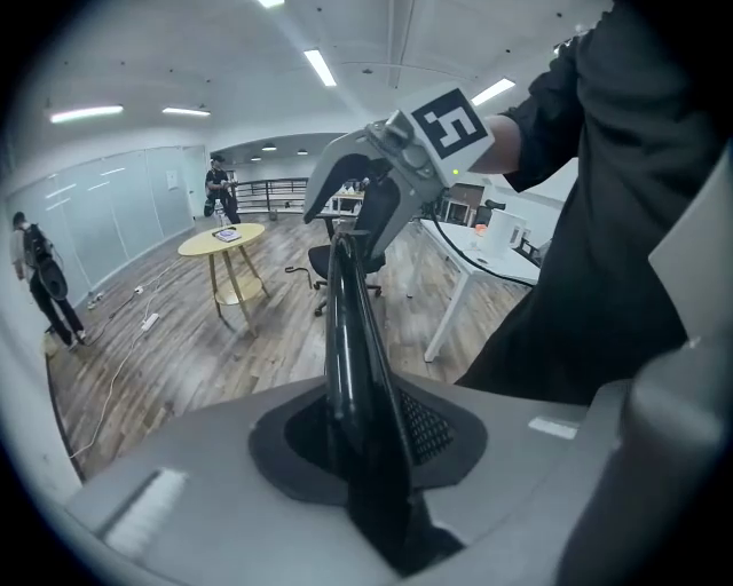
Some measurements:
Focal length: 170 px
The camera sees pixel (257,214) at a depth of 4649 mm.
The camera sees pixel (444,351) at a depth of 1191 mm.
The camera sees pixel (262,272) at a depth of 1924 mm.
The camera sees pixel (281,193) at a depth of 4523 mm.
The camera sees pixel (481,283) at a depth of 2069 mm.
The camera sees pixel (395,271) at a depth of 2171 mm.
